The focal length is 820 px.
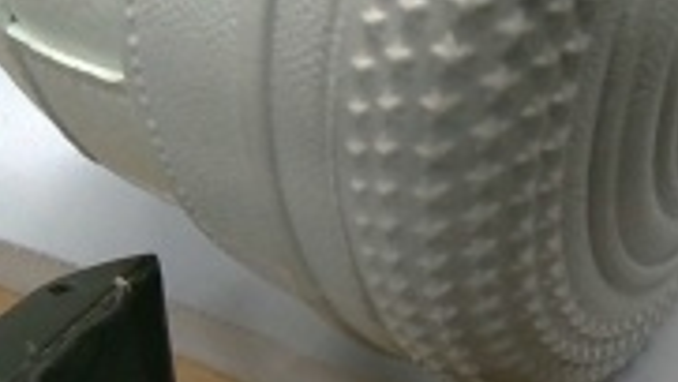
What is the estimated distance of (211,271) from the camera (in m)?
0.13

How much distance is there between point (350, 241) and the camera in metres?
0.06

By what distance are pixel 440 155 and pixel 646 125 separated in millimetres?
22

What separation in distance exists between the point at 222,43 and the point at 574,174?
0.03 m

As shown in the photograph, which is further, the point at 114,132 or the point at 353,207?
the point at 114,132

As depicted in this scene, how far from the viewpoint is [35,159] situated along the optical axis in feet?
0.53

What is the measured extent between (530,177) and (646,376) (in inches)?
2.22

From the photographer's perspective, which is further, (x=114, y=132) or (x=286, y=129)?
(x=114, y=132)

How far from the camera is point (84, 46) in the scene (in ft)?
0.27

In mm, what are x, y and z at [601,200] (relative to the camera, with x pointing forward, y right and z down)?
(65, 22, 1)

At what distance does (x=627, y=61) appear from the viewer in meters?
0.06

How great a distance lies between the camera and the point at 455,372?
72mm

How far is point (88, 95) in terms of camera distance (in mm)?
85

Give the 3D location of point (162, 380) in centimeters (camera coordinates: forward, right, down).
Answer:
(9.0, -1.8, 2.0)

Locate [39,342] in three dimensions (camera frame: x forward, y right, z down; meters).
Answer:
(0.075, -0.025, 0.013)

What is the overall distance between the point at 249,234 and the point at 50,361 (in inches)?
0.75

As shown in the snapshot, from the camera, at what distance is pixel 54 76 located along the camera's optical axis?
88 millimetres

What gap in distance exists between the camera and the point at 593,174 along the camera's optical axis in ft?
0.20

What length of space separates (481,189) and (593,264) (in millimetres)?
21

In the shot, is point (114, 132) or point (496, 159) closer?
point (496, 159)

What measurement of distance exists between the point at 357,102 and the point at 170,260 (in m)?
0.09
